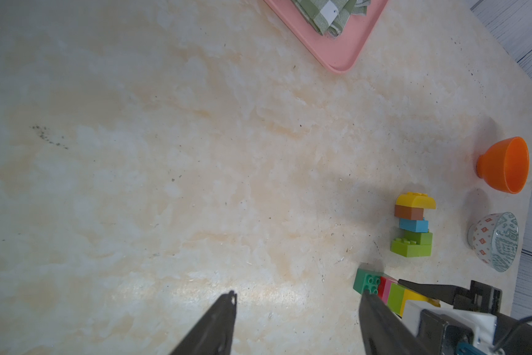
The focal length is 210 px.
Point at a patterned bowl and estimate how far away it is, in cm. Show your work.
Location: (486, 231)
Endpoints: (483, 217), (512, 261)
Apparent size = √((512 - 483)² + (261 - 217)²) = 53 px
Real size ≈ 11.3 cm
Distance from the camera = focal length · real size / apparent size = 210 · 11.3 / 53 = 44.8 cm
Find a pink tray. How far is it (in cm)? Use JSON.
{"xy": [336, 52], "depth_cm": 28.8}
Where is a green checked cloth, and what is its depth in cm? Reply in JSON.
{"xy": [325, 5], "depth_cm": 26.4}
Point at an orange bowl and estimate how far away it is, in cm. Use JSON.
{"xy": [502, 173], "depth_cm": 40.0}
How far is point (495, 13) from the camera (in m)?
0.426
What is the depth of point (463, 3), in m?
0.407
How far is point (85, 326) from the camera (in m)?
0.195
